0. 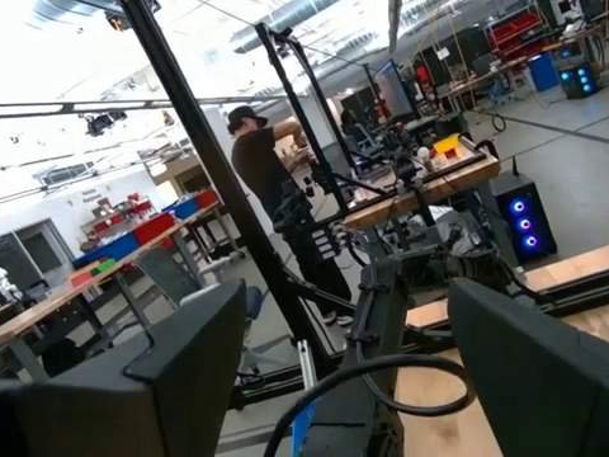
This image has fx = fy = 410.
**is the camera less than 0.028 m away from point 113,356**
no

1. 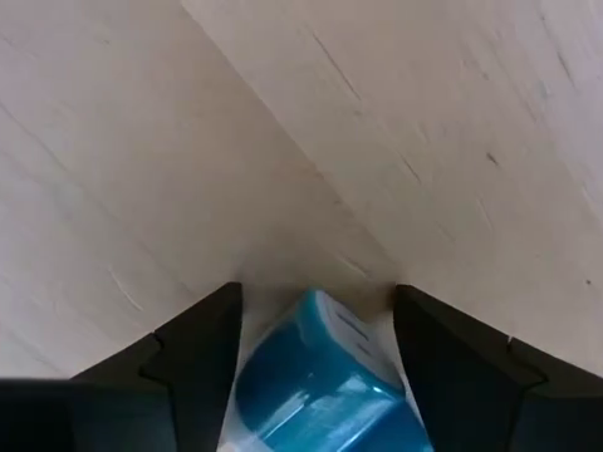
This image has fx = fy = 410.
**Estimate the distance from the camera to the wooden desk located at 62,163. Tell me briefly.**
0.09 m.

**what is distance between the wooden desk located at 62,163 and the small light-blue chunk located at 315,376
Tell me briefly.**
Approximately 0.08 m.

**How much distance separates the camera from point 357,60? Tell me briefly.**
Approximately 0.09 m.

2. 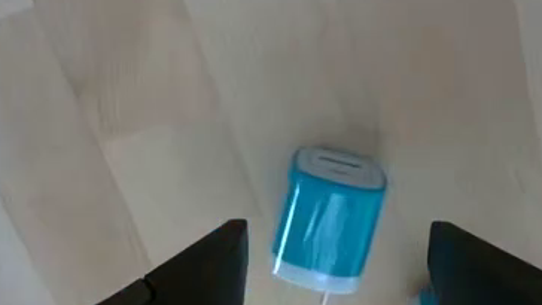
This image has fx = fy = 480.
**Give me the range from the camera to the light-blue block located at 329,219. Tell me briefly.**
That's 0.14 m.

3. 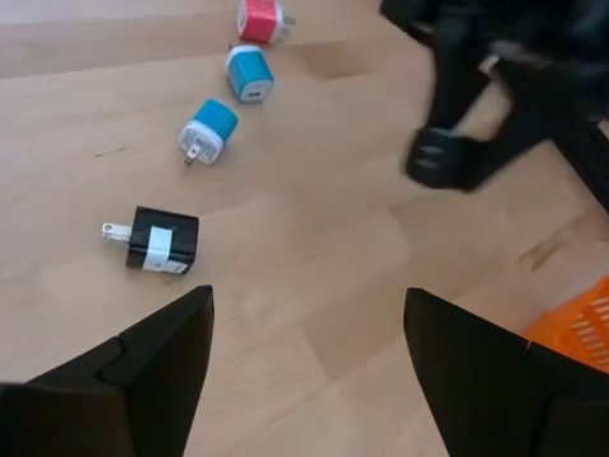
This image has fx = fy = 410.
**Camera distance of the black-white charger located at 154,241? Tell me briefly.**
Roughly 0.23 m.

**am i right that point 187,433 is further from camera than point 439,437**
no

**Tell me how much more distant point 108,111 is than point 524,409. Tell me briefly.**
Point 108,111 is 0.23 m farther back.

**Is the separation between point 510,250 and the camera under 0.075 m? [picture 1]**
no

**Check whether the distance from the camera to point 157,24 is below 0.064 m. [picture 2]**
no

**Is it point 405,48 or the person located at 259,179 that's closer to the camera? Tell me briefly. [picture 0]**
It's the person located at 259,179.

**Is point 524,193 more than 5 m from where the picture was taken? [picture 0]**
no

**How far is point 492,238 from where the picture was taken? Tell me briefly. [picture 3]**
Depth: 0.41 m.

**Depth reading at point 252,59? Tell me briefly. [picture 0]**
About 4.99 m from the camera.

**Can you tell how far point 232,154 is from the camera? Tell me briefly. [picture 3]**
The camera is 0.32 m from point 232,154.

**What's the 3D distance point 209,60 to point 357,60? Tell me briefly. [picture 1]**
About 0.03 m.

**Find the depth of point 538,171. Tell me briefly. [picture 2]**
0.15 m, roughly.

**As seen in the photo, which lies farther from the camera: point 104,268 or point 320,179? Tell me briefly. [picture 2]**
I think point 104,268.

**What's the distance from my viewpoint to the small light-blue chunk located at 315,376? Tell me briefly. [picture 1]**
I'd say 0.09 m.

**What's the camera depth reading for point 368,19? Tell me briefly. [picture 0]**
I'd estimate 5.07 m.

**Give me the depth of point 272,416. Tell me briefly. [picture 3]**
The camera is 0.25 m from point 272,416.

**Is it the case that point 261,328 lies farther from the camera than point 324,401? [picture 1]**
yes

